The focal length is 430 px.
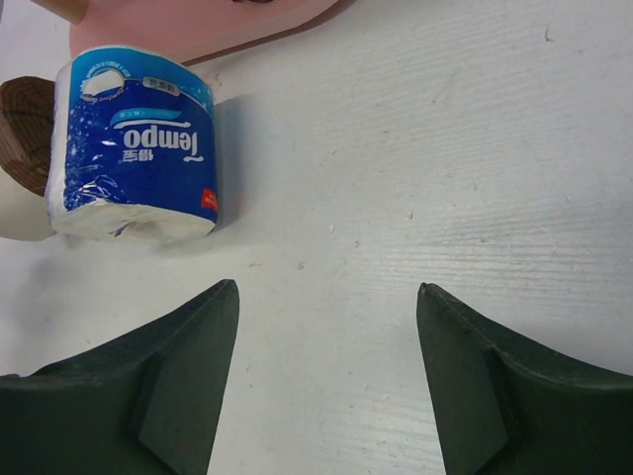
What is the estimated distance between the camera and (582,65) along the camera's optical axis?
20.5cm

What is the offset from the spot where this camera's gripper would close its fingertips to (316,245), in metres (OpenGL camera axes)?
(-0.003, 0.013, -0.130)

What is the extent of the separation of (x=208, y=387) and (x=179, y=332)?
0.027 m

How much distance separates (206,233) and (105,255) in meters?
0.154

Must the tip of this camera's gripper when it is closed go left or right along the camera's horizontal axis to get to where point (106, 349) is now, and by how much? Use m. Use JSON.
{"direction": "left", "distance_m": 0.046}

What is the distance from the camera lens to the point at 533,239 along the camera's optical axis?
0.206m

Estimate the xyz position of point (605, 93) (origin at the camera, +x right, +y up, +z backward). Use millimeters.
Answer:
(138, 69, -197)

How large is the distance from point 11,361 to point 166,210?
37.1cm

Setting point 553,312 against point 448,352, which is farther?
point 553,312

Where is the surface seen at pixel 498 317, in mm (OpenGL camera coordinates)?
(91, -40, -209)

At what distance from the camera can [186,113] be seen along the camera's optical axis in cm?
29.8

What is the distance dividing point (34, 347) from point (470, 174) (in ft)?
1.587

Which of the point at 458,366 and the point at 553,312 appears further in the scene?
the point at 553,312

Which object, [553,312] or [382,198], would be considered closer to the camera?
[553,312]

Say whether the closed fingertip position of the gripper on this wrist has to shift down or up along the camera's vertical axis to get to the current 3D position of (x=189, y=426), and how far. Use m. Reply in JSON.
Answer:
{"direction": "down", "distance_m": 0.026}

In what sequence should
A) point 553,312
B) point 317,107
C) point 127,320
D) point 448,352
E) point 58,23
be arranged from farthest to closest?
point 58,23, point 127,320, point 317,107, point 553,312, point 448,352

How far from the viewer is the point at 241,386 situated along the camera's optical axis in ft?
0.976

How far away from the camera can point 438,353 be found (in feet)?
0.389

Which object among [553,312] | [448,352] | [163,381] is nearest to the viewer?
[163,381]

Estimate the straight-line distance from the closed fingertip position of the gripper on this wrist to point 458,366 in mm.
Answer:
60

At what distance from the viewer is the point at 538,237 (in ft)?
0.671

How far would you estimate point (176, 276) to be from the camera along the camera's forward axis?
0.356 m

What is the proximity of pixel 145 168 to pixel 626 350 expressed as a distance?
27.2cm

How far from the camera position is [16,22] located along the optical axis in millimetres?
662

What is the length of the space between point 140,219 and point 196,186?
0.042m

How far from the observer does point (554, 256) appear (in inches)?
7.84

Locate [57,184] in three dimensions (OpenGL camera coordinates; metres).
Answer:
(-0.162, 0.033, -0.274)
